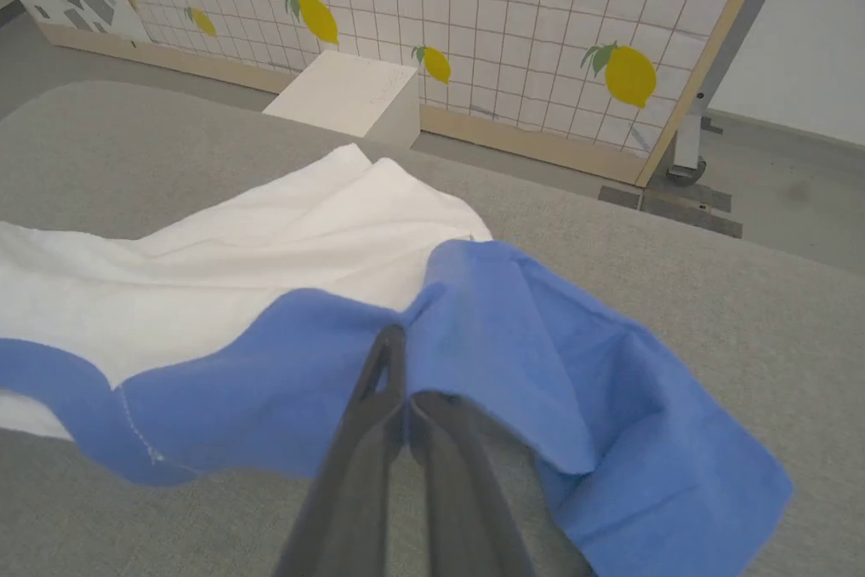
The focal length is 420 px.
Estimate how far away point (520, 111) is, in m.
0.796
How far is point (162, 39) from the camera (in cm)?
109.3
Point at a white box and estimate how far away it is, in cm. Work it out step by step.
Pixel: (353, 95)
Opposite edges: (292, 82), (419, 109)
Size in the image = √((419 − 292)² + (109 − 82)²) = 130 px
Physical size ≈ 26.3 cm
Distance = focal length × physical size / size in the image = 420 × 26.3 / 130 = 85.0 cm
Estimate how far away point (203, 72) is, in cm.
113.0
